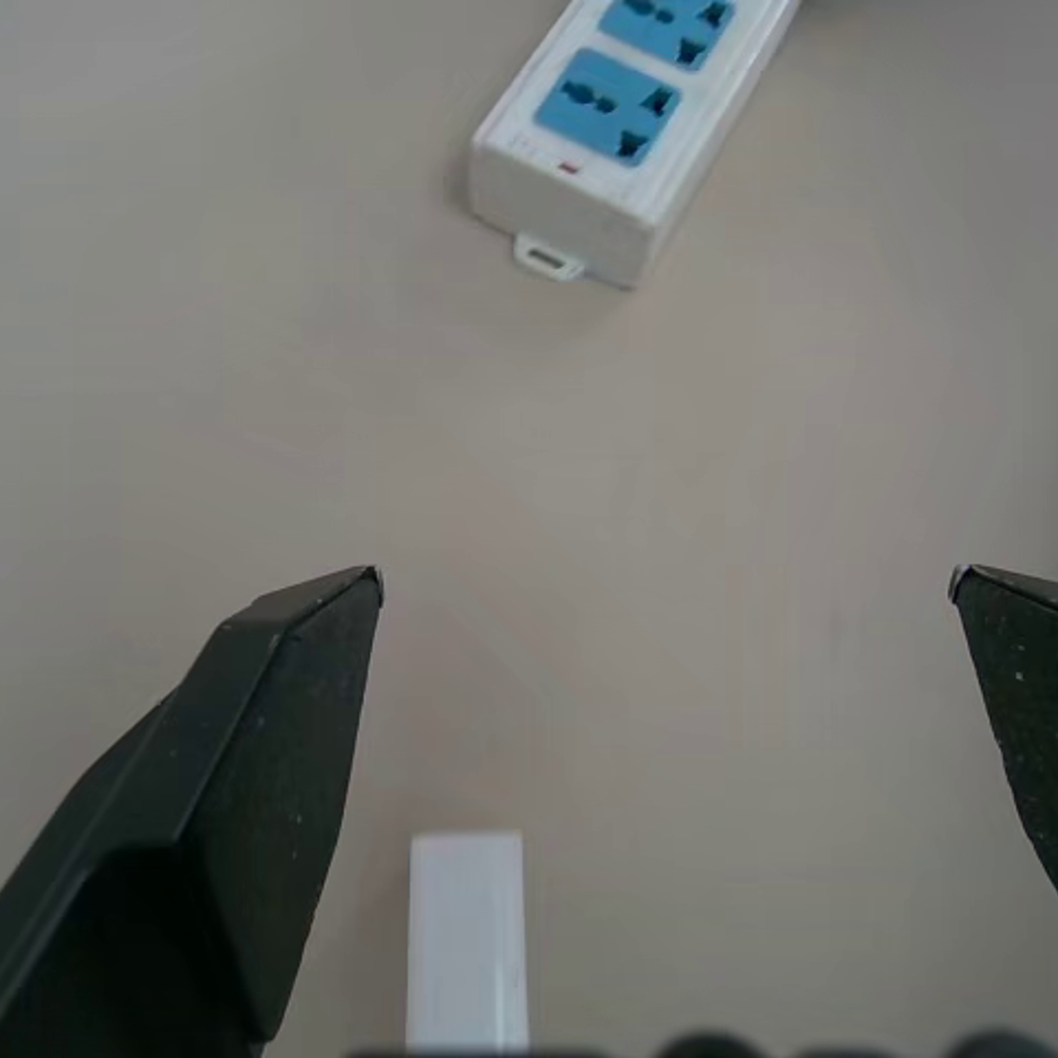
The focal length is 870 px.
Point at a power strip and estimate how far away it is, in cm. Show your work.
Location: (596, 148)
Edges: (533, 55), (708, 162)
Apparent span = √((708 − 533)² + (162 − 55)²) = 205 px
Actual span ≈ 5.8 cm
Distance = focal length × actual span / apparent span = 870 × 5.8 / 205 = 24.6 cm
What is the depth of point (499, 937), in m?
0.186
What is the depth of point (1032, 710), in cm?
8.6
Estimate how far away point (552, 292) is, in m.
0.258
